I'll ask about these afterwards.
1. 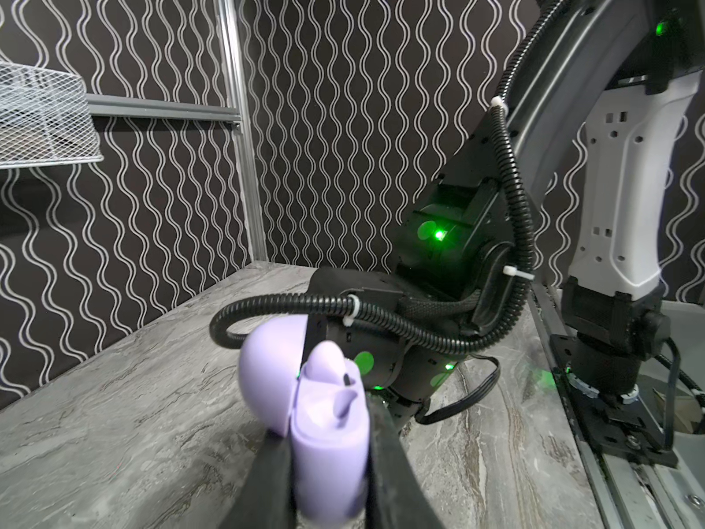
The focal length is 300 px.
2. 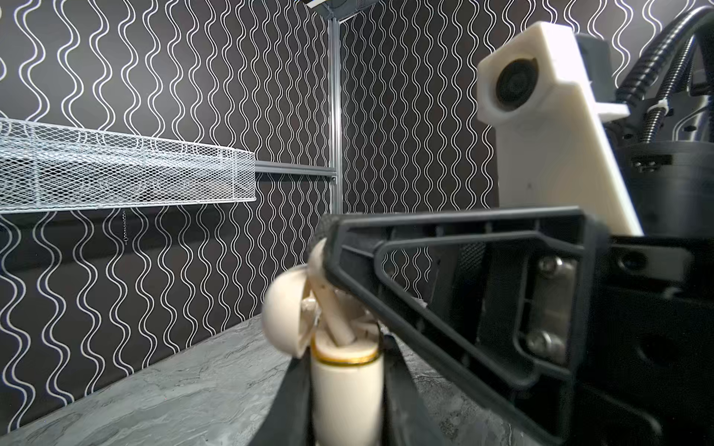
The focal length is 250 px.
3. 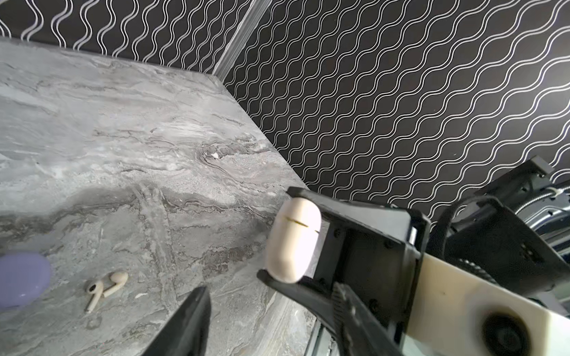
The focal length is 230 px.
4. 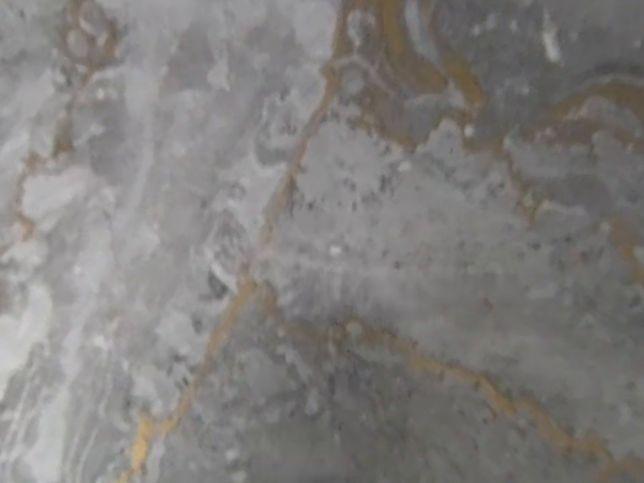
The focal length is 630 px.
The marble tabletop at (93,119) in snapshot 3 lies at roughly 38.6cm from the camera.
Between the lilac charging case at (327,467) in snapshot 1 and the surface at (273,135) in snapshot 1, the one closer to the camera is the lilac charging case at (327,467) in snapshot 1.
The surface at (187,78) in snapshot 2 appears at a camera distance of 58.6cm.
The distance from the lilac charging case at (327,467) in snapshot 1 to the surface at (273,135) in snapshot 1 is 85.6cm.
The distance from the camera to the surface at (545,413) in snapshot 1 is 38.6cm.
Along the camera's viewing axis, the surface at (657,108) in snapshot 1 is 25.7cm out.
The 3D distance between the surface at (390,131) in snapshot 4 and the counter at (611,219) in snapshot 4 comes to 3.8cm.
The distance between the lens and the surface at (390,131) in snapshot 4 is 10.4cm.
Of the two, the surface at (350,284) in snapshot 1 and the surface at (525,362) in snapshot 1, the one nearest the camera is the surface at (350,284) in snapshot 1.
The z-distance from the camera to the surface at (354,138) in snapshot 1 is 71.4cm.
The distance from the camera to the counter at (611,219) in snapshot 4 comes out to 10.2cm.
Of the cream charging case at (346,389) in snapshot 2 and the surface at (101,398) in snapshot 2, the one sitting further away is the surface at (101,398) in snapshot 2.
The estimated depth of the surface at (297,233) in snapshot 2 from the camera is 87.7cm.
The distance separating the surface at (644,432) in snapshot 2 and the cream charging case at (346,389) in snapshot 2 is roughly 7.2cm.
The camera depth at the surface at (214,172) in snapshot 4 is 10.3cm.
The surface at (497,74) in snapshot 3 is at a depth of 57.3cm.
